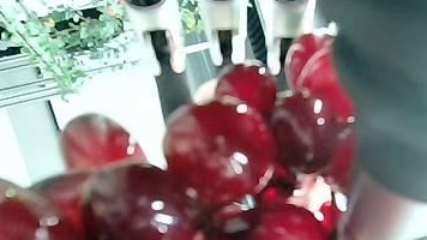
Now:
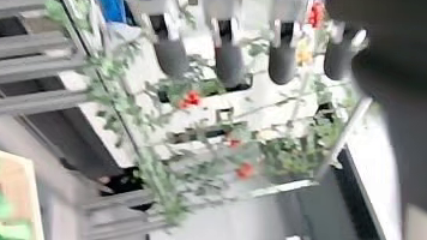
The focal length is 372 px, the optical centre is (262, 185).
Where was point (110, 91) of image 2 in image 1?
out of view
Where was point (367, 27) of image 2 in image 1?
on the gripper
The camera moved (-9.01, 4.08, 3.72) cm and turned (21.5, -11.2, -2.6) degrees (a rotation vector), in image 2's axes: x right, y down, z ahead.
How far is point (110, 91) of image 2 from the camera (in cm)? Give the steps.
Same point in image 1: out of view, so can't triangulate
Depth by eye ~ 109.8 cm
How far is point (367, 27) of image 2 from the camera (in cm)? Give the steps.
Same point in image 1: it moves with the camera, so can't triangulate
Depth by eye ~ 6.3 cm
